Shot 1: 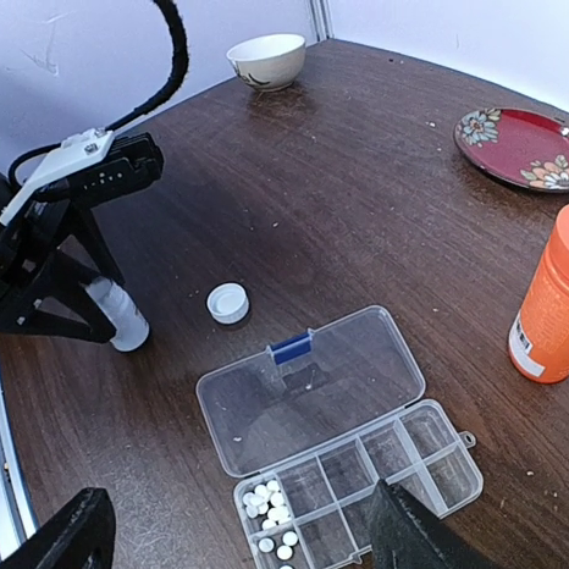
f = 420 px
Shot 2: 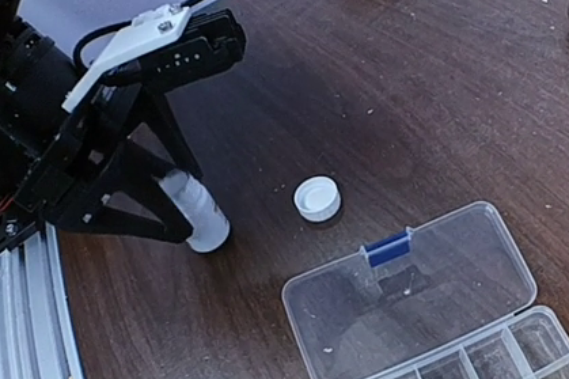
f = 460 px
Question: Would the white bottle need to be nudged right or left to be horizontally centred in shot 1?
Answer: Right.

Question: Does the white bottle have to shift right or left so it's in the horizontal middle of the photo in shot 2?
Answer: Right.

